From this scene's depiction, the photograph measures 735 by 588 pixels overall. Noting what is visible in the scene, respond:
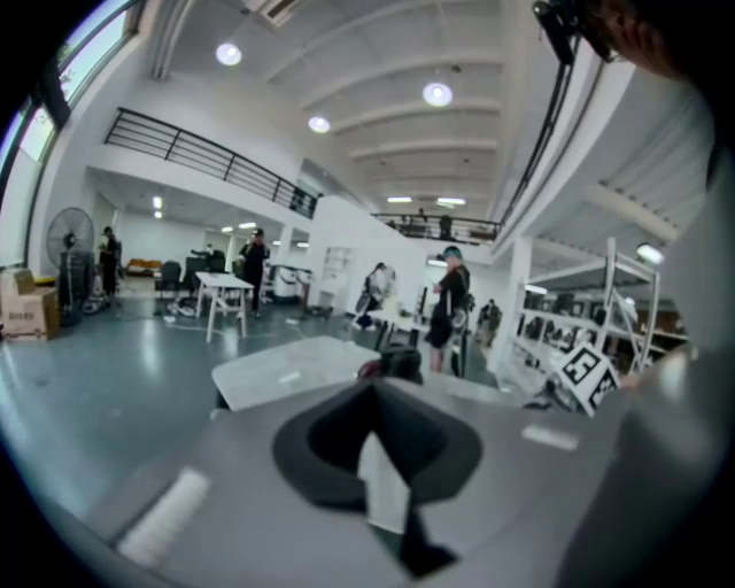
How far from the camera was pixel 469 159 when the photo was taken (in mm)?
4594

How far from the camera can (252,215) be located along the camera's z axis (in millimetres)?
3960

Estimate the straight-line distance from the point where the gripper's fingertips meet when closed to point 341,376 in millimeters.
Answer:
552

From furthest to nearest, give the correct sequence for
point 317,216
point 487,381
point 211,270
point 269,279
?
point 317,216
point 269,279
point 211,270
point 487,381

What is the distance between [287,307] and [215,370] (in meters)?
4.08

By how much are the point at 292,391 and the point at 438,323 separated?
4.905 feet

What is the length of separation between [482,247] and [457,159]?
3.43m

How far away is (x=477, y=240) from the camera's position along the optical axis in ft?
16.80

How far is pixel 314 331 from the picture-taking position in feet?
9.76

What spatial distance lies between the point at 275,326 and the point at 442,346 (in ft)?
8.45

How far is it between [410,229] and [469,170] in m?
3.44

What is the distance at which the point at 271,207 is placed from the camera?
4.05 m

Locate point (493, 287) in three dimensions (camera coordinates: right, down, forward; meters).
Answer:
(4.270, -0.263, 5.127)

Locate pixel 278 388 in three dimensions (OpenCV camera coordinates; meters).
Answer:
(-0.259, 0.273, 0.435)

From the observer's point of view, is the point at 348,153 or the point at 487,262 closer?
the point at 487,262

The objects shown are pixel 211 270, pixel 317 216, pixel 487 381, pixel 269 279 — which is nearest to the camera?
pixel 487 381

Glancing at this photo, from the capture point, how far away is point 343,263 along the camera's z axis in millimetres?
4707

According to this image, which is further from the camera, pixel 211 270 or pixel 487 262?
pixel 487 262

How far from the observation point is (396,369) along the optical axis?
13.34 inches

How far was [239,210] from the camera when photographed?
3.61 meters

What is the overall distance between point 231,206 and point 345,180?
4609 mm

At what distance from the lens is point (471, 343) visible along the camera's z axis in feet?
13.96

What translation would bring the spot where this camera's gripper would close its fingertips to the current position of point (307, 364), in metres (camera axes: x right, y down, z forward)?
(-0.237, 0.210, 0.500)

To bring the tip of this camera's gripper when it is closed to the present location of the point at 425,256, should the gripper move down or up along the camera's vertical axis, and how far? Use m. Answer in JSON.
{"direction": "up", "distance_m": 0.973}

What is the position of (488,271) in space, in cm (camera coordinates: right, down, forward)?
(412.5, -81.3, 517.0)

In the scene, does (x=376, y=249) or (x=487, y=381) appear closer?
(x=487, y=381)

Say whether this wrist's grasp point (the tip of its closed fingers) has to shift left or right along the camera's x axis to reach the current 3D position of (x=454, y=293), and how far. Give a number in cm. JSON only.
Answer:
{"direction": "right", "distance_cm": 80.6}
